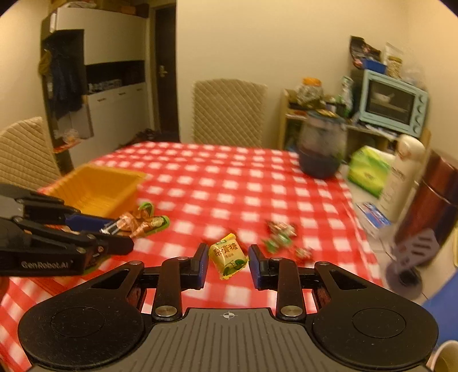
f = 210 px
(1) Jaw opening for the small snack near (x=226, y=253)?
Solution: 20 mm.
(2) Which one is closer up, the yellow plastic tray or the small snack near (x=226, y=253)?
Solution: The small snack.
